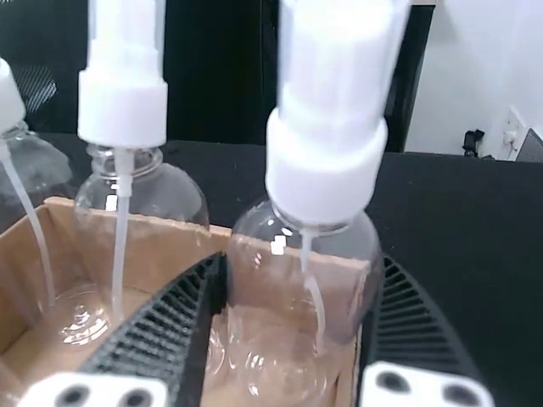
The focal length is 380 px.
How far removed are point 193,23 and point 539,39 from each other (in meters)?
0.99

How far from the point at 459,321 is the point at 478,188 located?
4.42 inches

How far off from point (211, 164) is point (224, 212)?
6.0cm

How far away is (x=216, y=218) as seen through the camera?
0.25 meters

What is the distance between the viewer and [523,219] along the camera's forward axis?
230 mm

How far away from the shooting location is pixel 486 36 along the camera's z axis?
1260mm

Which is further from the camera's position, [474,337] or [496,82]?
[496,82]

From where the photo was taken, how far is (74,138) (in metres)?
0.34

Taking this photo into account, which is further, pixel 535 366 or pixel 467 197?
pixel 467 197

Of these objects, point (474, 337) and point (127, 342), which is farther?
point (474, 337)

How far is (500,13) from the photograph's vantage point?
3.930 ft

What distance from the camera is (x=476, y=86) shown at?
135.0 centimetres

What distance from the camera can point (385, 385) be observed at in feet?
0.25

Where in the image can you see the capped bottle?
(298, 339)

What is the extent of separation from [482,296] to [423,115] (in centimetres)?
147.1

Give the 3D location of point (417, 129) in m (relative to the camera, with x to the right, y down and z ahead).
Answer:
(0.608, -0.284, 1.553)

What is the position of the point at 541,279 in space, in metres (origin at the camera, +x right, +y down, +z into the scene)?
(0.139, 0.040, 0.195)

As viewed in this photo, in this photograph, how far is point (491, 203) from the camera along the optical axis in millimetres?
243
